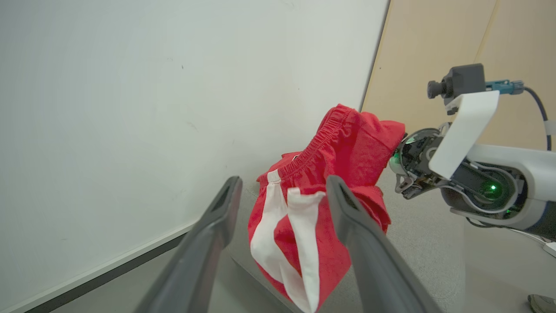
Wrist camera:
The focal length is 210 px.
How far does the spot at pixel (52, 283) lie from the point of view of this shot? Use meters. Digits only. 0.480
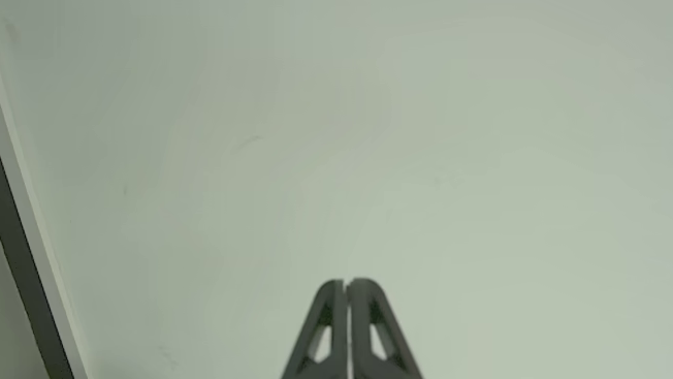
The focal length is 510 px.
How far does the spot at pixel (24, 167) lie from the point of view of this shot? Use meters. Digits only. 0.664
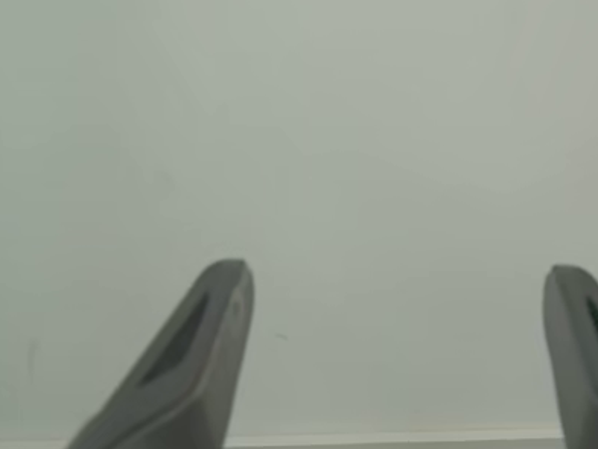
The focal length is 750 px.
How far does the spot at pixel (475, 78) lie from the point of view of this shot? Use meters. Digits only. 0.597
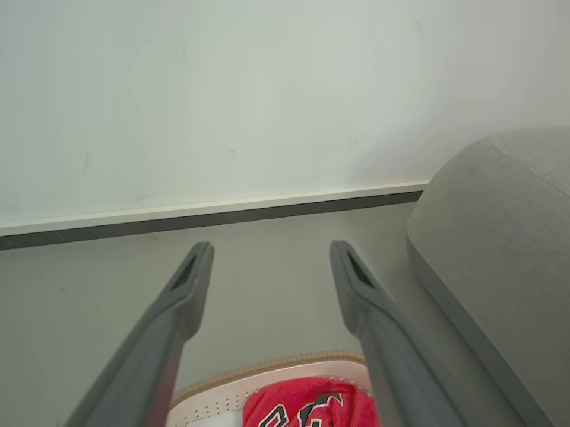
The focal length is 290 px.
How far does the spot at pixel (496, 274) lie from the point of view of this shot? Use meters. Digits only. 0.425
